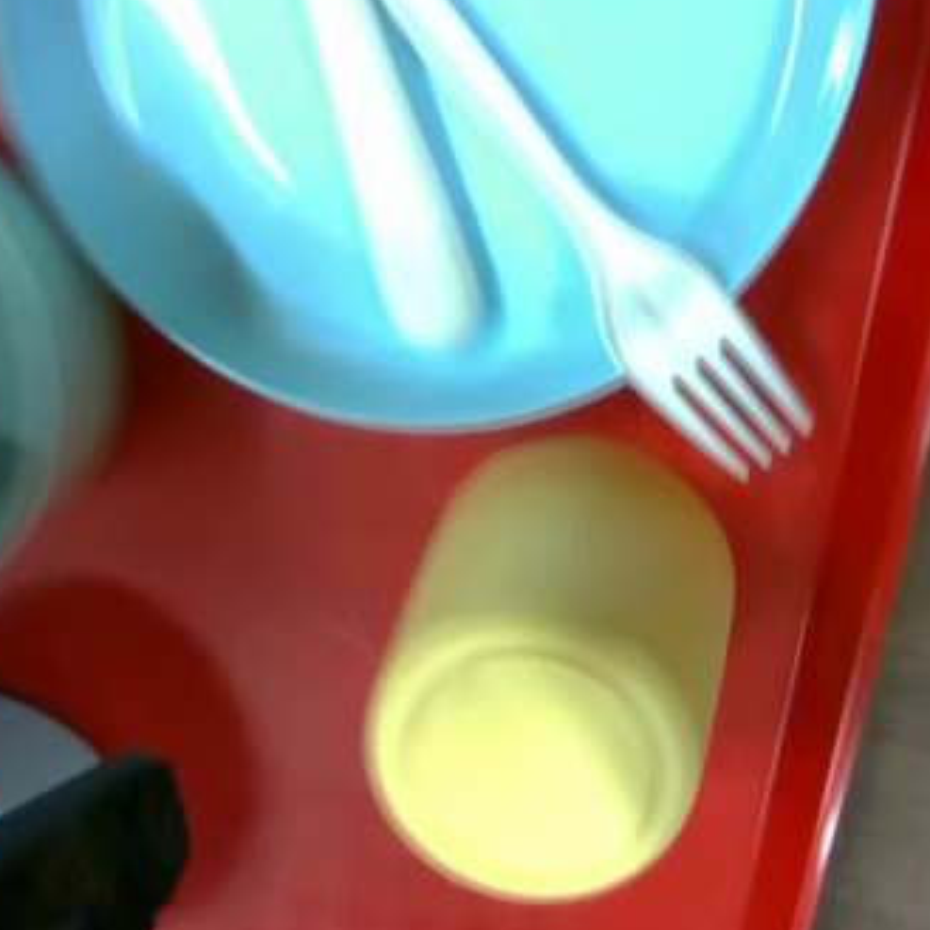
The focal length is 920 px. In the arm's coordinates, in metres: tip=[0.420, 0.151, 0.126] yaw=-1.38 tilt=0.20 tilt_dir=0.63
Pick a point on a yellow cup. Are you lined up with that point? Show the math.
Yellow cup: at (544, 702)
Going straight down, the gripper lands at: (618, 562)
Offset right in the picture ≈ -0.010 m
Offset up in the picture ≈ -0.016 m
Picture right, in the arm's axes = (cos(yaw), sin(yaw)) = (cos(-1.38), sin(-1.38)) = (0.190, -0.982)
Picture up, in the arm's axes = (-sin(yaw), cos(yaw)) = (0.982, 0.190)
Move = offset right × picture right + offset up × picture up = -0.010 × (0.190, -0.982) + (-0.016) × (0.982, 0.190) = (-0.018, 0.007) m
Goal = tip + move = (0.420, 0.151) + (-0.018, 0.007) = (0.402, 0.158) m
Distance to move = √((-0.018)² + 0.007²) = 0.019 m
Lined up (within 0.02 m)? 0.019 < 0.02, so yes
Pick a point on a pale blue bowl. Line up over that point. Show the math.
Pale blue bowl: at (682, 57)
Going straight down, the gripper lands at: (618, 562)
Offset right in the picture ≈ 0.010 m
Offset up in the picture ≈ 0.093 m
Picture right, in the arm's axes = (cos(yaw), sin(yaw)) = (cos(-1.38), sin(-1.38)) = (0.190, -0.982)
Picture up, in the arm's axes = (-sin(yaw), cos(yaw)) = (0.982, 0.190)
Move = offset right × picture right + offset up × picture up = 0.010 × (0.190, -0.982) + 0.093 × (0.982, 0.190) = (0.093, 0.008) m
Goal = tip + move = (0.420, 0.151) + (0.093, 0.008) = (0.513, 0.159) m
Distance to move = √(0.093² + 0.008²) = 0.093 m
Lined up before the move (within 0.02 m)? 0.093 ≥ 0.02, so no
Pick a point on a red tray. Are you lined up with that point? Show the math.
Red tray: at (179, 620)
Going straight down, the gripper lands at: (618, 562)
Offset right in the picture ≈ -0.124 m
Offset up in the picture ≈ -0.046 m
Picture right, in the arm's axes = (cos(yaw), sin(yaw)) = (cos(-1.38), sin(-1.38)) = (0.190, -0.982)
Picture up, in the arm's axes = (-sin(yaw), cos(yaw)) = (0.982, 0.190)
Move = offset right × picture right + offset up × picture up = -0.124 × (0.190, -0.982) + (-0.046) × (0.982, 0.190) = (-0.069, 0.113) m
Goal = tip + move = (0.420, 0.151) + (-0.069, 0.113) = (0.351, 0.264) m
Distance to move = √((-0.069)² + 0.113²) = 0.132 m
Lined up (within 0.02 m)? 0.132 ≥ 0.02, so no
